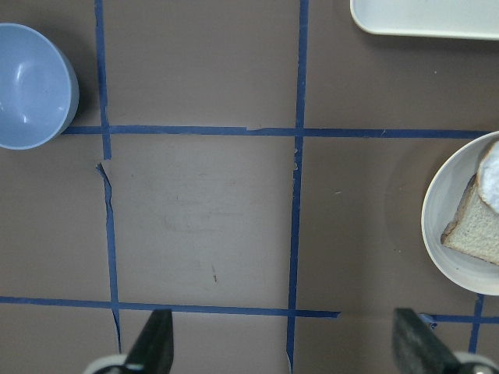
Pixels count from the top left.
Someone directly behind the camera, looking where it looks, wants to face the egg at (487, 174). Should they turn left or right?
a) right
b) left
a
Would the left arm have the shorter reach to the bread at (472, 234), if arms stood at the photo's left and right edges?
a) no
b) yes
a
